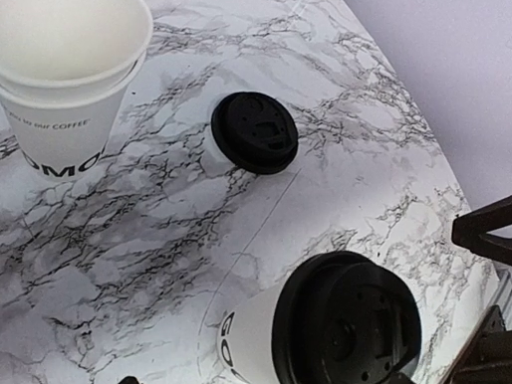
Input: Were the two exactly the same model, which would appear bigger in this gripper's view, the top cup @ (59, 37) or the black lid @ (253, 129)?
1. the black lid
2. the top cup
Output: 2
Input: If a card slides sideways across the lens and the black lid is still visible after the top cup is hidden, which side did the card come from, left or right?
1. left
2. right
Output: 1
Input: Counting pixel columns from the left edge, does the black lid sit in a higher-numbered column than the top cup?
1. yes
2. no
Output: 1
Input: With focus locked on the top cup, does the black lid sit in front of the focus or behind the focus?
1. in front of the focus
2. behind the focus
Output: 2
